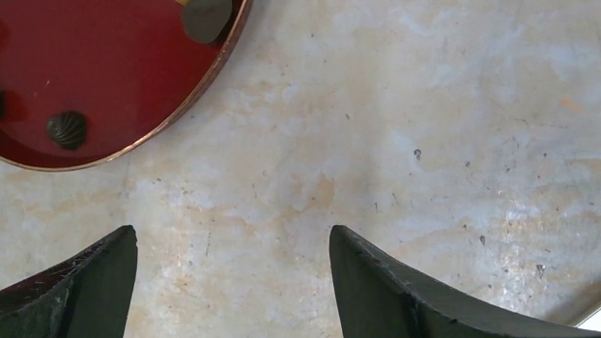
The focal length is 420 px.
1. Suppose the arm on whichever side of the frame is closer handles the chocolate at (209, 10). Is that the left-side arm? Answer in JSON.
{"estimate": "yes"}
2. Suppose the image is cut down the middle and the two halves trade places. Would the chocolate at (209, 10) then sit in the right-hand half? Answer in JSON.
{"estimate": "yes"}
